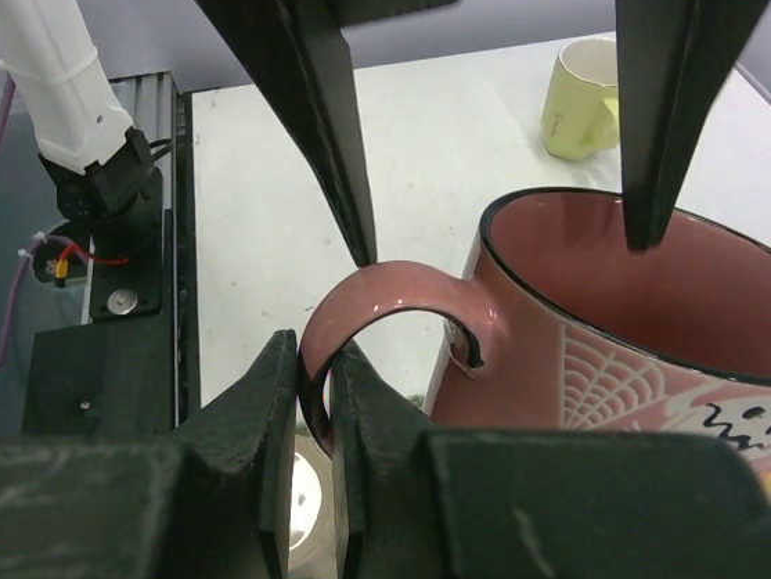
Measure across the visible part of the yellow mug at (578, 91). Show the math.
True size ~ 12.5 cm
Opposite edges: (576, 39), (582, 159)
Size in the image = sqrt((582 - 576)**2 + (159 - 39)**2) = 120 px
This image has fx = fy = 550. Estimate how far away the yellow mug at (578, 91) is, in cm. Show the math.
Distance from the camera = focal length * true size / size in the image = 550 * 12.5 / 120 = 57.3 cm
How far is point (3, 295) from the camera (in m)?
0.557
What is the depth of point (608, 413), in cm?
11.0
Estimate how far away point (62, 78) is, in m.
0.388
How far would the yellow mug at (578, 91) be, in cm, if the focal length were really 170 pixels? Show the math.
Distance from the camera = focal length * true size / size in the image = 170 * 12.5 / 120 = 17.7 cm
